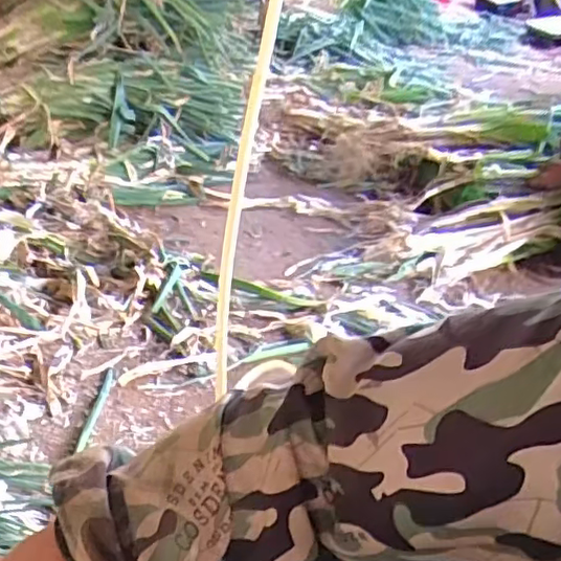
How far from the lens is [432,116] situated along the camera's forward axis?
254.1 cm

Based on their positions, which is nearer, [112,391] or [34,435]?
[34,435]

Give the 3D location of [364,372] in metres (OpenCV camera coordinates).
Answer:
(0.045, 0.054, 0.375)

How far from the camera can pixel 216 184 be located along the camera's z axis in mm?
2331

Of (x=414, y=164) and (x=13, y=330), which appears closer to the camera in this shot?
(x=13, y=330)

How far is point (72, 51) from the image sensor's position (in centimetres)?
238.7

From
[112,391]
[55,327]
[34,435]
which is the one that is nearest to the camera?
[34,435]

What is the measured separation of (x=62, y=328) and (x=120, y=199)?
82.6 cm

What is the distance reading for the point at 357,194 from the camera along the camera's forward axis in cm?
236.3

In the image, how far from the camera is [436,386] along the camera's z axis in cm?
33.1

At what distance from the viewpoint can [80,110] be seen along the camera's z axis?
220.3 cm

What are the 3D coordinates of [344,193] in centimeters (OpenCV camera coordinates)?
(18.8, -27.2, 234.3)

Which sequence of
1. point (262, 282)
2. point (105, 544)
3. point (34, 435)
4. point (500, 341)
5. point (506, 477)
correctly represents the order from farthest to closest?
point (262, 282), point (34, 435), point (105, 544), point (500, 341), point (506, 477)

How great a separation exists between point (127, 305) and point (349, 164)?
1.180 meters

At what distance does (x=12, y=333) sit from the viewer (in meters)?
1.408

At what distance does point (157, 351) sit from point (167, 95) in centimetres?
112.4

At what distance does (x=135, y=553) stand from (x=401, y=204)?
1.973 metres

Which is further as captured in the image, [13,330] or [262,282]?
[262,282]

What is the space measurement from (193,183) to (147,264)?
0.691 meters

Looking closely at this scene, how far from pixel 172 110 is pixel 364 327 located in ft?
3.562

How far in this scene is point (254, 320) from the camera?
5.462 ft

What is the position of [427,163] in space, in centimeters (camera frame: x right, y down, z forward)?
(43.0, -34.1, 228.0)

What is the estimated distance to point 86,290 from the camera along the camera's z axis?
158.4 cm
